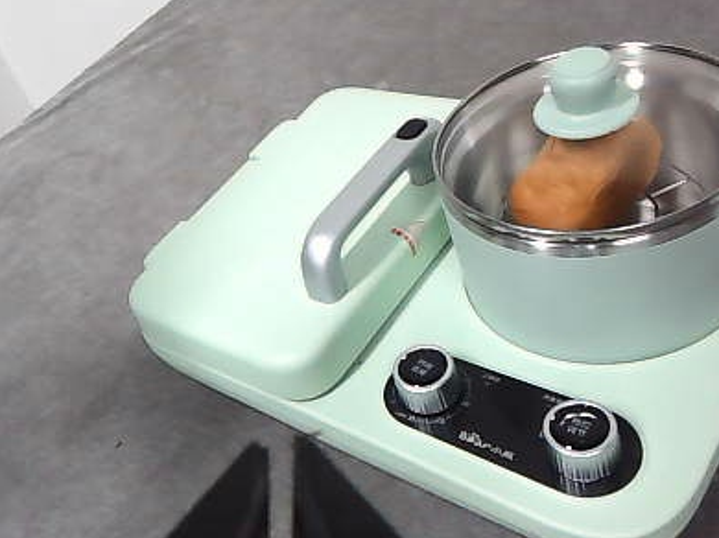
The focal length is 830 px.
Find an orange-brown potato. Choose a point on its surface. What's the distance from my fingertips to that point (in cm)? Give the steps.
Where the fingertips would meet: pixel (283, 469), depth ~ 12.3 cm
Orange-brown potato: pixel (583, 185), depth ~ 41.7 cm
Ahead = object depth - fingertip depth = 41.7 - 12.3 = 29.4 cm
Right of the fingertips ~ 15.3 cm
Down from the fingertips ~ -7.2 cm
Distance = sqrt(ahead**2 + right**2 + down**2) = sqrt(29.4**2 + 15.3**2 + (-7.2)**2) = 33.9 cm
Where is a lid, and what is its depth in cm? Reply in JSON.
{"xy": [707, 111], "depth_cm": 42.6}
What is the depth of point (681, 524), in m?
0.371
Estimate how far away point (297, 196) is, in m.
0.559
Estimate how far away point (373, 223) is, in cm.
49.1
